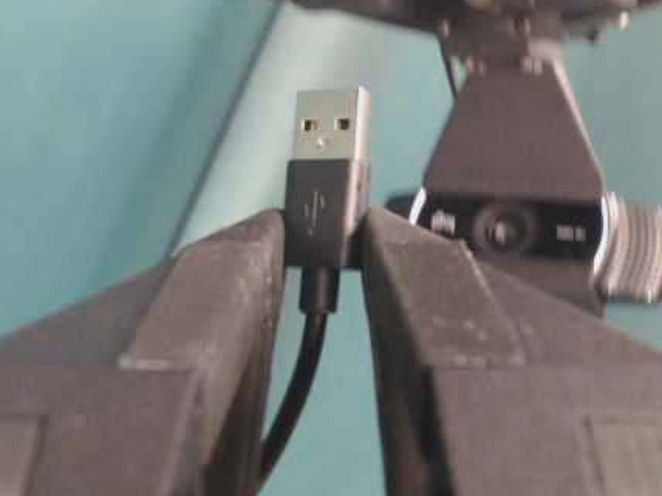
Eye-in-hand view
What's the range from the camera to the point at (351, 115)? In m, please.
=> 0.162
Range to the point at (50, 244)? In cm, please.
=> 45.6
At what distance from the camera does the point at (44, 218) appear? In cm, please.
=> 44.6
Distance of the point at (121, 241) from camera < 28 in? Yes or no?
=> yes
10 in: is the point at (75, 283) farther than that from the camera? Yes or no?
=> yes
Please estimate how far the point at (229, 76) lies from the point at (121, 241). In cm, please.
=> 15.0
